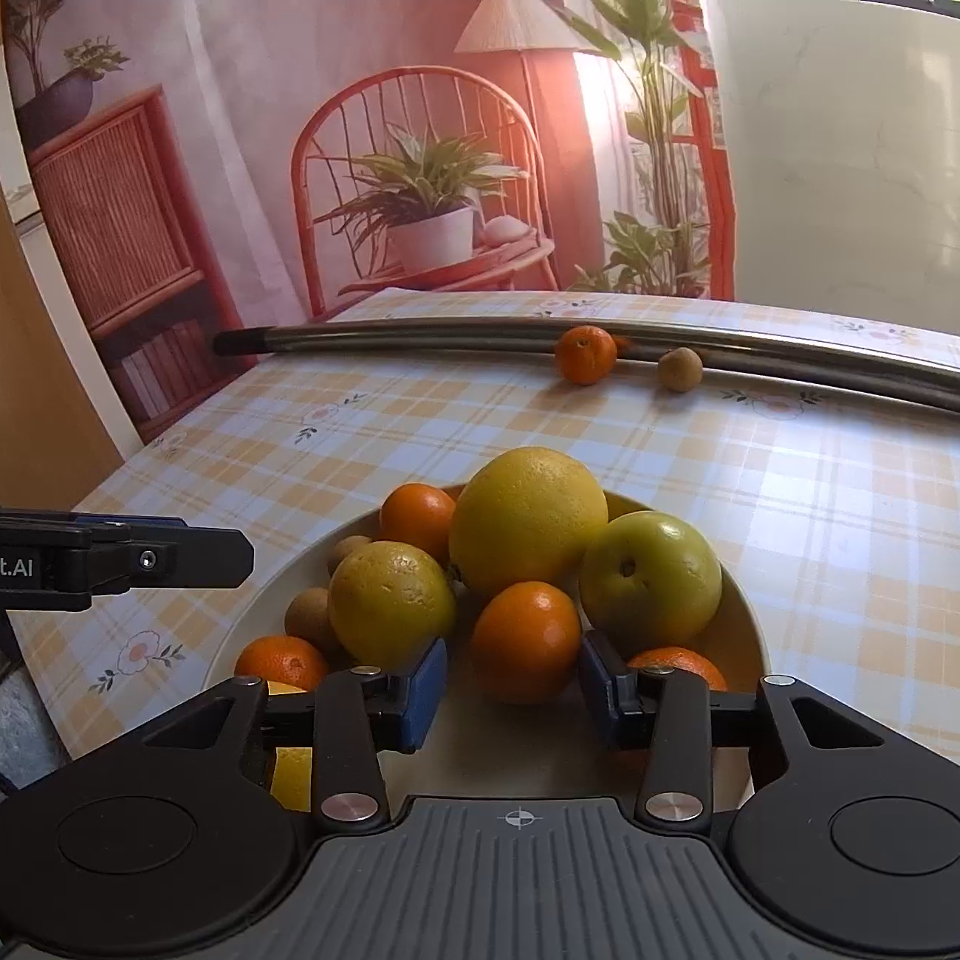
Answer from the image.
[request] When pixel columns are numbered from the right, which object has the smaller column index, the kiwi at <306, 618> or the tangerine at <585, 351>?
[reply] The tangerine
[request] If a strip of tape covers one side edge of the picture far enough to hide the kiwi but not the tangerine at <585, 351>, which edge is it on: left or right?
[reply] Left
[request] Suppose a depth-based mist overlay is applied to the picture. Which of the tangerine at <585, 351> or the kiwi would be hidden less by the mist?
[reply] The kiwi
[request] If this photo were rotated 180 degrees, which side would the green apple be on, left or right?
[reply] Left
